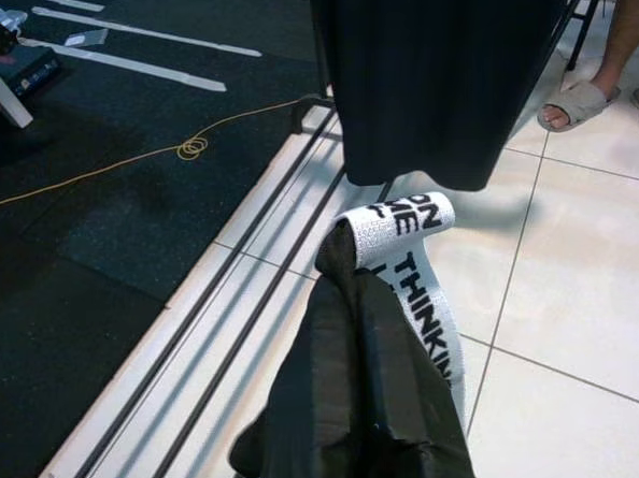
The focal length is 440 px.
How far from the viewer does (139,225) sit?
1.031 metres

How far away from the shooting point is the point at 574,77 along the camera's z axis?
1257 millimetres

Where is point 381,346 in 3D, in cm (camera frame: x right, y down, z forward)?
(1.0, 1.7, 7.1)

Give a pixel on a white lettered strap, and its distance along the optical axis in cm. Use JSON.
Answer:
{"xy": [423, 302], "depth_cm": 13.5}

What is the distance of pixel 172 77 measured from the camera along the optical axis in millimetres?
1372

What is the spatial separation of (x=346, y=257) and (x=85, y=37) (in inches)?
72.65

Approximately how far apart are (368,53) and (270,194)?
46.6 cm

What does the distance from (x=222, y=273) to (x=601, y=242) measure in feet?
2.656

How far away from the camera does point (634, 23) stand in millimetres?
1041

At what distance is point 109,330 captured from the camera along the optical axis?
878 millimetres

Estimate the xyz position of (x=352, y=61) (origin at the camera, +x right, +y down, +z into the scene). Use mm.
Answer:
(55, -297, 725)

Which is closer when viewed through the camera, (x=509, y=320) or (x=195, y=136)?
(x=509, y=320)

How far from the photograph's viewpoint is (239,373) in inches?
31.99

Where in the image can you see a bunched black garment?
[359, 408]

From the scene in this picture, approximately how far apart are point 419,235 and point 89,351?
901 millimetres

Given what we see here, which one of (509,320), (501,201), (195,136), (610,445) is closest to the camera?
(610,445)

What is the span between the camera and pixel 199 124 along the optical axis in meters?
1.233

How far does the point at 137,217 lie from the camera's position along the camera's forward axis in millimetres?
1045

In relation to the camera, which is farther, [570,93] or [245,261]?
[570,93]
